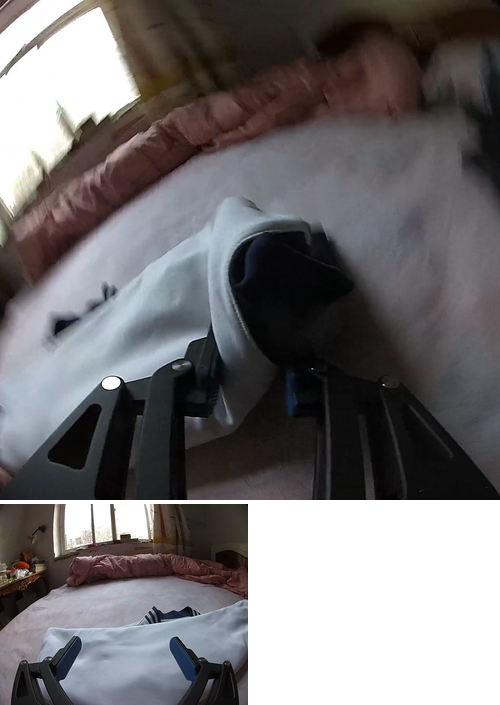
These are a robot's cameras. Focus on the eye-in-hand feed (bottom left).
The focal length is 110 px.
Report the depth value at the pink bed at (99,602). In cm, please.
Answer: 43 centimetres
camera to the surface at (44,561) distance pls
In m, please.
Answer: 1.05 metres
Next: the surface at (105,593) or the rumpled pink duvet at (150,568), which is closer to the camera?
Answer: the surface at (105,593)
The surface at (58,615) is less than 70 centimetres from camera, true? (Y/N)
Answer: Y
